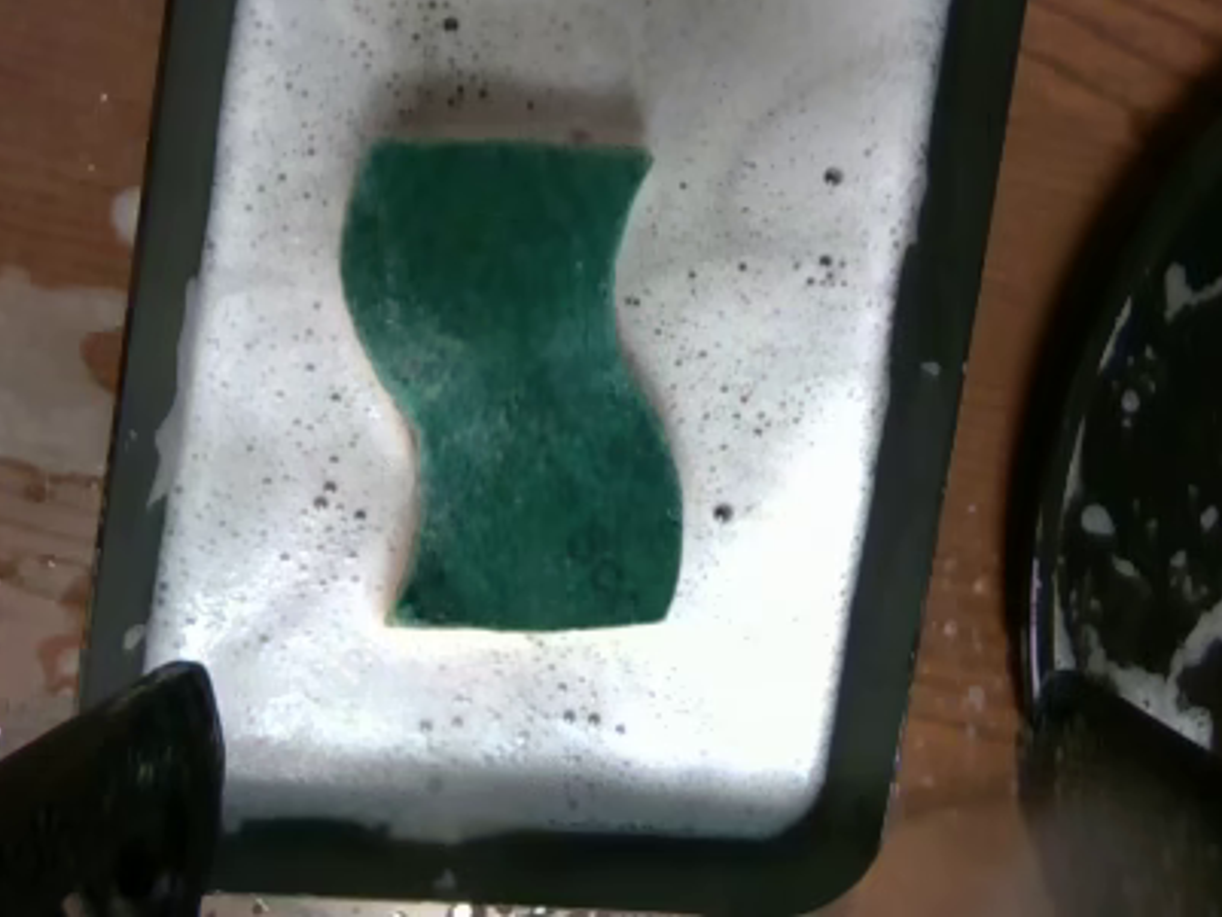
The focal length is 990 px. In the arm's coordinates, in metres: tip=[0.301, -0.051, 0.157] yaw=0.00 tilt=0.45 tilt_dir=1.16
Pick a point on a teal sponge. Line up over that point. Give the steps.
Teal sponge: at (516, 385)
Where the gripper would land: (505, 487)
Gap right in the picture: about 0.002 m
Gap up in the picture: about 0.024 m
Picture right, in the arm's axes = (cos(yaw), sin(yaw)) = (cos(0.00), sin(0.00)) = (1.000, 0.000)
Picture up, in the arm's axes = (-sin(yaw), cos(yaw)) = (0.000, 1.000)
Move = gap right * picture right + gap up * picture up = 0.002 * (1.000, 0.000) + 0.024 * (0.000, 1.000) = (0.002, 0.024) m
Goal = tip + move = (0.301, -0.051) + (0.002, 0.024) = (0.303, -0.027) m
Distance to move = sqrt(0.002^2 + 0.024^2) = 0.024 m
Lined up to begin with (within 0.02 m)? 0.024 >= 0.02, so no
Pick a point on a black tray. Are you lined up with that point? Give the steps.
Black tray: at (924, 370)
Where the gripper would land: (505, 487)
Gap right in the picture: about 0.110 m
Gap up in the picture: about 0.027 m
Picture right, in the arm's axes = (cos(yaw), sin(yaw)) = (cos(0.00), sin(0.00)) = (1.000, 0.000)
Picture up, in the arm's axes = (-sin(yaw), cos(yaw)) = (0.000, 1.000)
Move = gap right * picture right + gap up * picture up = 0.110 * (1.000, 0.000) + 0.027 * (0.000, 1.000) = (0.110, 0.027) m
Goal = tip + move = (0.301, -0.051) + (0.110, 0.027) = (0.411, -0.024) m
Distance to move = sqrt(0.110^2 + 0.027^2) = 0.113 m
Lined up (within 0.02 m)? 0.113 >= 0.02, so no
